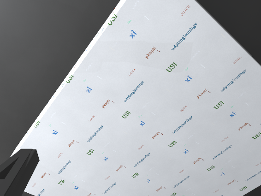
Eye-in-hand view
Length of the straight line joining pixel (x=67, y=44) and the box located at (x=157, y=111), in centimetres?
10.5

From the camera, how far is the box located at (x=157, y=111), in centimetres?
17.8

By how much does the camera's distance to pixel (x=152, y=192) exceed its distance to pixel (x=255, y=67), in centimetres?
7.9

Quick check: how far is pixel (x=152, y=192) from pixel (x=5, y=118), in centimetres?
19.0

